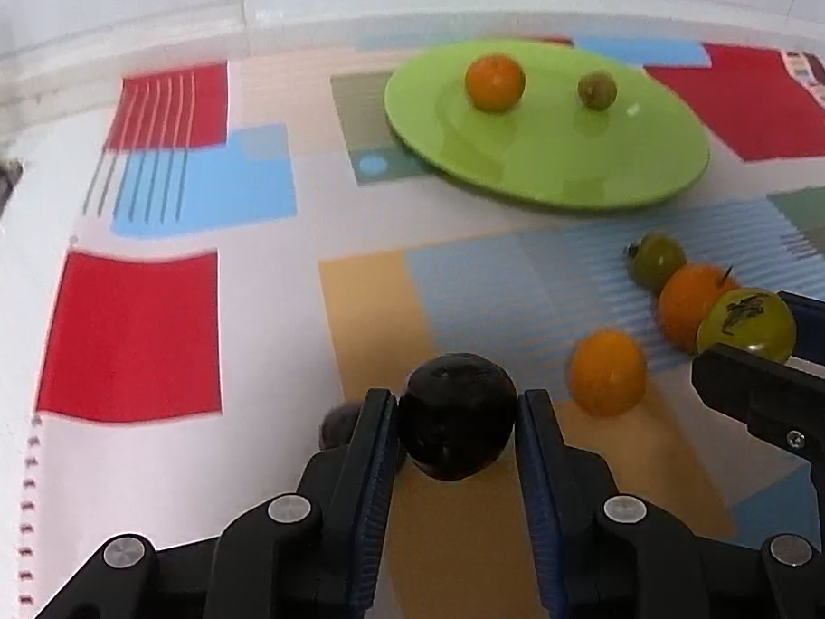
<question>Where along the depth axis is the dark round fruit seen at (459,403), counting from the camera (centimeters)?</question>
<answer>10.9</answer>
<question>How wide do my fingers need to spread to hold the dark round fruit seen at (459,403) (centimeters)?</question>
<answer>2.4</answer>
<question>I'd like to know the distance between the dark round fruit seen at (459,403) and the green plate seen at (550,149). Answer in centimeters.</question>
<answer>26.4</answer>
<question>What depth does the camera see the green tomato seen at (756,321) at (centimeters)?</question>
<answer>13.8</answer>
<question>depth of the green plate
Answer in centimeters.</question>
<answer>34.6</answer>
